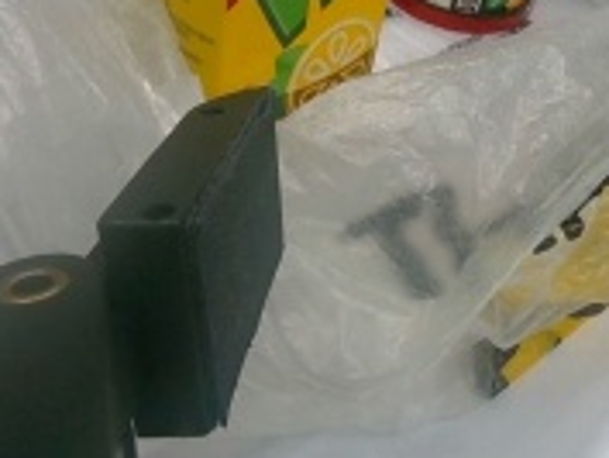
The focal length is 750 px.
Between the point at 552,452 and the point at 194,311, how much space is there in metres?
0.12

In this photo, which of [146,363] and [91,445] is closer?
[91,445]

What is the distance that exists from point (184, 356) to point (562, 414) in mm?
124

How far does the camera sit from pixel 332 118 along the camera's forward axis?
133 mm

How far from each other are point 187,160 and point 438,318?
0.207 feet

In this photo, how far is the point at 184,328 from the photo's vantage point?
8.2cm

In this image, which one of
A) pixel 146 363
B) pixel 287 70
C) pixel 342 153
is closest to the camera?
pixel 146 363

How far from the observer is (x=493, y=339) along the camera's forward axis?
0.17 m

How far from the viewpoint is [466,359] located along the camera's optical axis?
0.17 m

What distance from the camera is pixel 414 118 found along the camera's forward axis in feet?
0.44

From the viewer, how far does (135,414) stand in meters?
0.09

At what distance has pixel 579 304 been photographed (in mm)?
169

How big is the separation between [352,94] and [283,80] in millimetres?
72

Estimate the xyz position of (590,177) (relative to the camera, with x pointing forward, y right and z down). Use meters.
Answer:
(0.139, 0.055, -0.010)

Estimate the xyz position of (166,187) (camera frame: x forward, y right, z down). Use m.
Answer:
(0.085, -0.015, -0.005)

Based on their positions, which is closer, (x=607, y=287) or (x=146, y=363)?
(x=146, y=363)

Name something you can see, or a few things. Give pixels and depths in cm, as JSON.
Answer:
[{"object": "plastic bag", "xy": [593, 46], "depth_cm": 15.5}]

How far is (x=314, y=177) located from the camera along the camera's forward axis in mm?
132
